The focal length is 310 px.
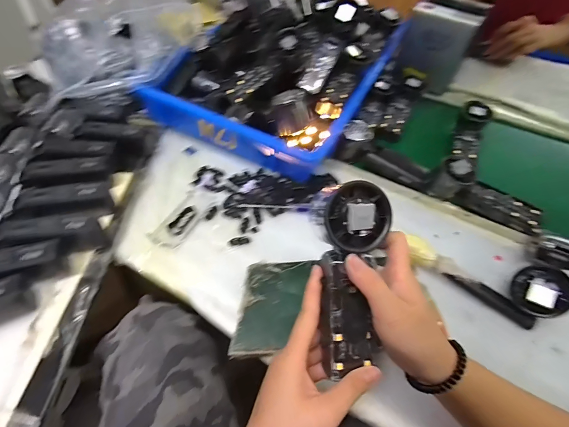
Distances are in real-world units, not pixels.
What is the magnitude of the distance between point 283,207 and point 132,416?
12.44 inches

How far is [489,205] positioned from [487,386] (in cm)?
32.6

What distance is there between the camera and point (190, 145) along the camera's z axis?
0.56 m

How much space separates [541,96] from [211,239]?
39.18 inches

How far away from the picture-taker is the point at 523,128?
2.418 ft

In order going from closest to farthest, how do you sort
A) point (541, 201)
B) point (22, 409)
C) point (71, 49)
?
1. point (22, 409)
2. point (71, 49)
3. point (541, 201)

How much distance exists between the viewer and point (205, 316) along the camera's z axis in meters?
0.37

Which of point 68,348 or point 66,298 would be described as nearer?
point 68,348

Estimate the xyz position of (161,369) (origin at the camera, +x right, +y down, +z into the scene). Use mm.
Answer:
(-139, 175, 337)

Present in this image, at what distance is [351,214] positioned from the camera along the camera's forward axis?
0.25 m

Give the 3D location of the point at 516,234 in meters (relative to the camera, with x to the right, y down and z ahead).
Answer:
(0.344, 0.032, 0.480)

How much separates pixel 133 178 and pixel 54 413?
23.64 inches

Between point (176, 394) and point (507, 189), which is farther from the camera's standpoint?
point (507, 189)

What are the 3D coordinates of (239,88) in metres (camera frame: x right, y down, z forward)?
(-0.081, -0.220, 0.549)

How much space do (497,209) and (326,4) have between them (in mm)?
463

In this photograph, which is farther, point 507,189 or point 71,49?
point 507,189

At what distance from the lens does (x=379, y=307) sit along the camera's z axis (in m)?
0.24

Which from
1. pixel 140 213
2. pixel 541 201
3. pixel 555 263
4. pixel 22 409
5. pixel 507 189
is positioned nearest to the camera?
pixel 22 409

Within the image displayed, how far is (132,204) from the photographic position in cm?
46.0

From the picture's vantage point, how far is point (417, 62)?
71.0 centimetres

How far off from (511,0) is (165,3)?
0.98m

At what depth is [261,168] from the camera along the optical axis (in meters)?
0.52

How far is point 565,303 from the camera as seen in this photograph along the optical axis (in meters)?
0.35
